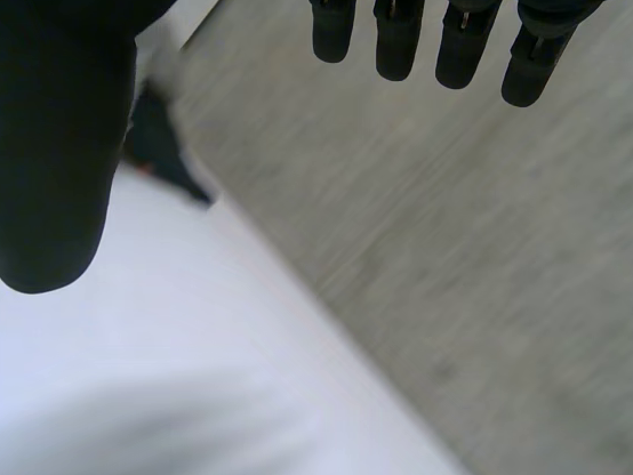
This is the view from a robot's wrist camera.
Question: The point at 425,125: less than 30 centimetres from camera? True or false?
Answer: False.

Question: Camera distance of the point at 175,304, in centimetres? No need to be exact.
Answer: Somewhere near 38 centimetres.

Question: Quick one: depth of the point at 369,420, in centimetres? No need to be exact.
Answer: Roughly 48 centimetres.

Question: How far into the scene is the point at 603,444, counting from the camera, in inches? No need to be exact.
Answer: I'd say 20 inches.

